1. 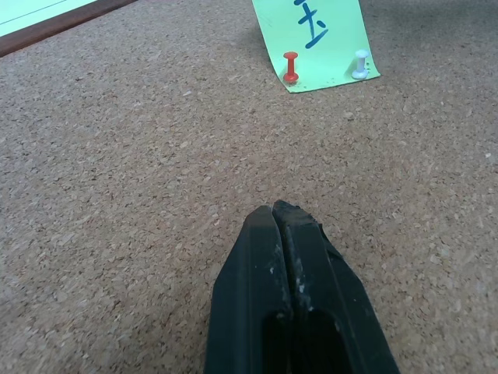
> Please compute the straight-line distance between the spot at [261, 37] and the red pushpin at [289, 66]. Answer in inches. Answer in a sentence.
It's about 1.9 inches.
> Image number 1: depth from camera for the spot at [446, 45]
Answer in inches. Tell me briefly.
About 7.0 inches.
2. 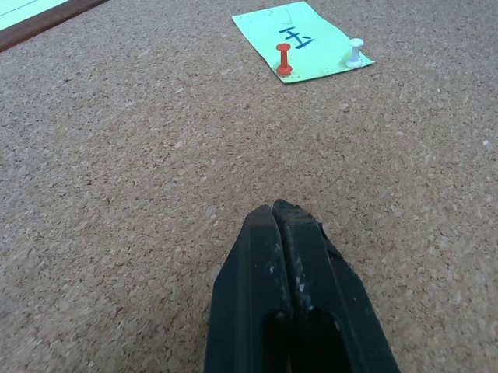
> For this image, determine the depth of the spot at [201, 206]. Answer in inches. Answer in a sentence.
It's roughly 4.2 inches from the lens.
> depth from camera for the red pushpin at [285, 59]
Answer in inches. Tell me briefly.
5.7 inches from the camera.
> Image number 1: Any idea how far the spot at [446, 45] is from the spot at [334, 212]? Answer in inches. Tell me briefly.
Estimated: 5.8 inches.
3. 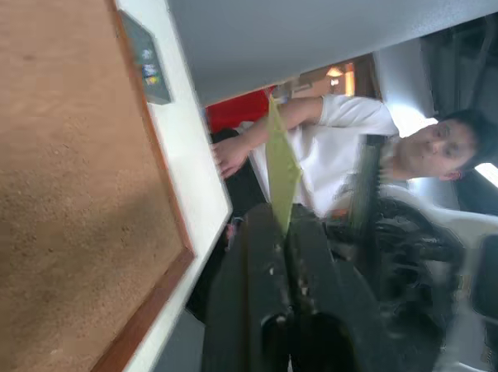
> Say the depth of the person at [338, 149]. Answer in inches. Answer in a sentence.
Its depth is about 35.9 inches.
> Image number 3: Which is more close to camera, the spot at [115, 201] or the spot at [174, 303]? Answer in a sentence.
That's the spot at [115, 201].
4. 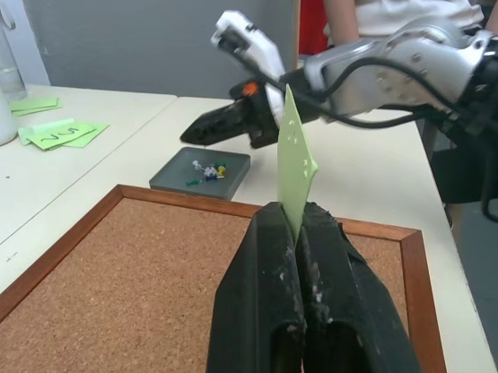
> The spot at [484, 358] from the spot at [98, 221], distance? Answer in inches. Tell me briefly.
Approximately 12.6 inches.
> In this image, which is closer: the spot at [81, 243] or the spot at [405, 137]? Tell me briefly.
the spot at [81, 243]
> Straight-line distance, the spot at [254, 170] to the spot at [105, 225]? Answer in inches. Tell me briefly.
Around 6.8 inches.
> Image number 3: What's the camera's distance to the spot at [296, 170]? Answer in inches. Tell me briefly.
Depth: 3.1 inches.
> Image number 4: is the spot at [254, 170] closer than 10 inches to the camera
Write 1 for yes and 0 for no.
0
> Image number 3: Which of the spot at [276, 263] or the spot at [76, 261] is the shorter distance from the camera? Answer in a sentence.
The nearer one is the spot at [276, 263].
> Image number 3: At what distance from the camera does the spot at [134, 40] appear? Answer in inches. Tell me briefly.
13.2 inches from the camera.
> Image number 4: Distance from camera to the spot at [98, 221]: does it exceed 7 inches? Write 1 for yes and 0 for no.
1
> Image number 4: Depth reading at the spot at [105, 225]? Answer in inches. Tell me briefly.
12.9 inches or so.
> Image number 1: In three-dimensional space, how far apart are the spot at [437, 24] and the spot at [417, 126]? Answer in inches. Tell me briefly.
4.3 inches or so.
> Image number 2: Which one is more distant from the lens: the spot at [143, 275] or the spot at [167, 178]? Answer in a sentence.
The more distant is the spot at [167, 178].
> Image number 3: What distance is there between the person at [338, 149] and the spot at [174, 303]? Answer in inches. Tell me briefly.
~29.0 inches
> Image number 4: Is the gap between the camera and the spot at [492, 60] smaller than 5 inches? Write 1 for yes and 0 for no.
0
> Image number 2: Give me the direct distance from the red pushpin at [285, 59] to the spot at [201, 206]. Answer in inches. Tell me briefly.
About 3.4 inches.
